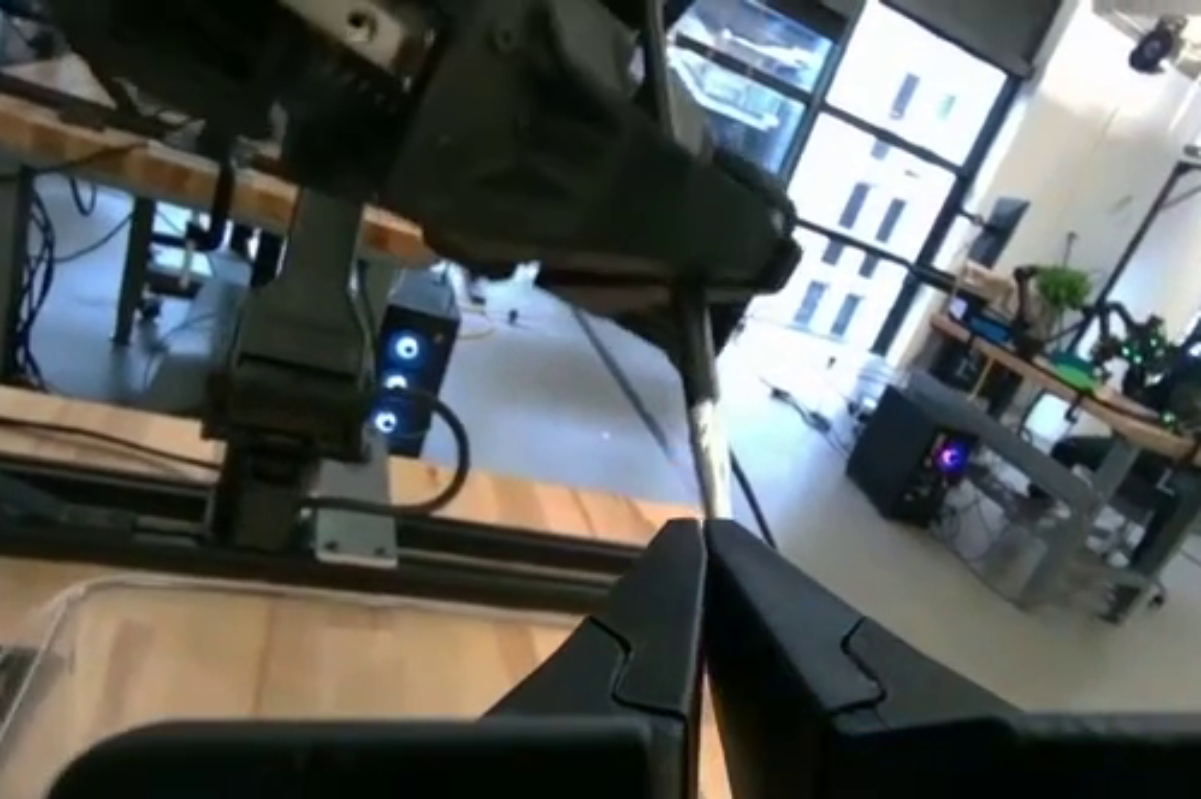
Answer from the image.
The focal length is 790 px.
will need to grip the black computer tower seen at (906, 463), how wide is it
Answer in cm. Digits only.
45.9
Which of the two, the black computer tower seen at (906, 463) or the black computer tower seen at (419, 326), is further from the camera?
black computer tower seen at (906, 463)
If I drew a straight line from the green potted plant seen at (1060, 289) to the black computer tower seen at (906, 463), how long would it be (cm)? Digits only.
106.5
